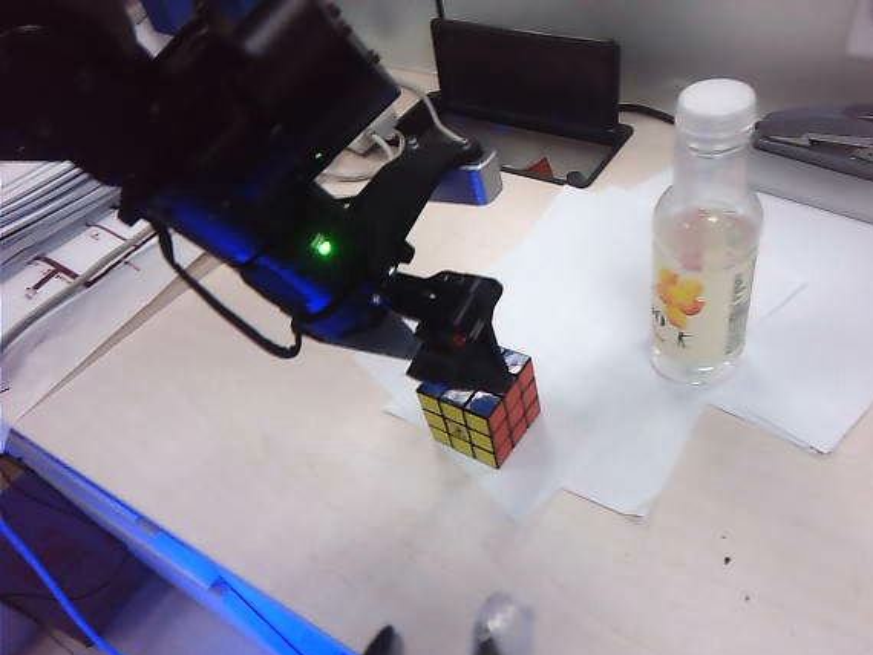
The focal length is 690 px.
Starting a slow upward pan at the bottom of the picture, which would a viewer see before the other: the cube @ (475, 421) or the bottle @ (709, 215)?
the cube
Pulling the bottle @ (709, 215) to centre it in the picture: is the leading edge its left or right side?
left
Would the bottle @ (709, 215) have a smaller row number than the cube @ (475, 421) in an image array where row 0 is the top?
yes
Making a two-panel strip of the bottle @ (709, 215) and the cube @ (475, 421) arranged as they are in the photo, which panel goes on the left, the bottle @ (709, 215) or the cube @ (475, 421)?
the cube
